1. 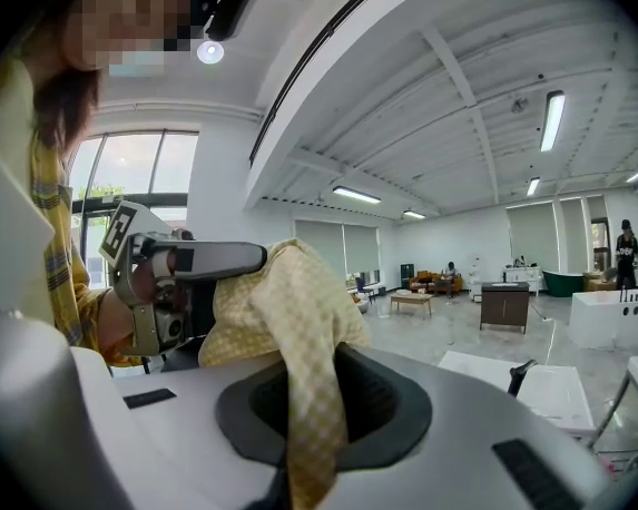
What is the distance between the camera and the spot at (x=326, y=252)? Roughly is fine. 477 cm.
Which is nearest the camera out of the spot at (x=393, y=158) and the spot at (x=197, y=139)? The spot at (x=393, y=158).
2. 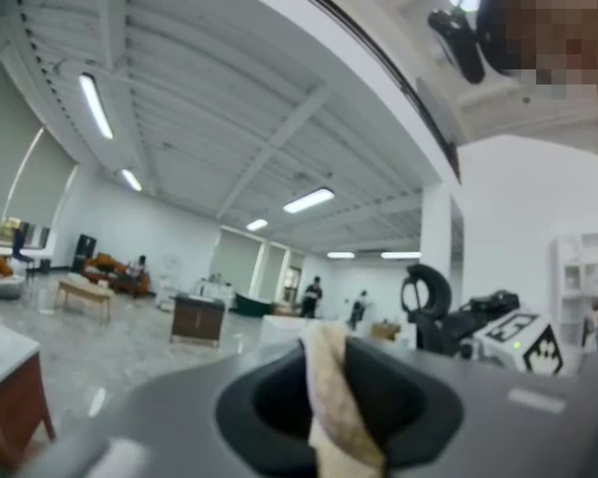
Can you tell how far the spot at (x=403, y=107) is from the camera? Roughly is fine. 124 cm.
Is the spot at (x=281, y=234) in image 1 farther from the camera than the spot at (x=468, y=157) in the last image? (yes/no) Yes.
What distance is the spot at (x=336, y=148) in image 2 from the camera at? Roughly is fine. 204 cm.
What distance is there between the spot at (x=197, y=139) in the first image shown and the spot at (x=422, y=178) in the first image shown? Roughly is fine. 485 cm.
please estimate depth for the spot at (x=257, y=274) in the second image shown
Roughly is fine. 541 cm.
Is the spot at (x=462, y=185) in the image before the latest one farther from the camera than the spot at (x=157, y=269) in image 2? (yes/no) No.
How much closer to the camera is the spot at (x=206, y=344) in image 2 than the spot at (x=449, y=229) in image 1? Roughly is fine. 154 cm.
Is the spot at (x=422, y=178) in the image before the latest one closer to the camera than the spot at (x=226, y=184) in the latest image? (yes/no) Yes.
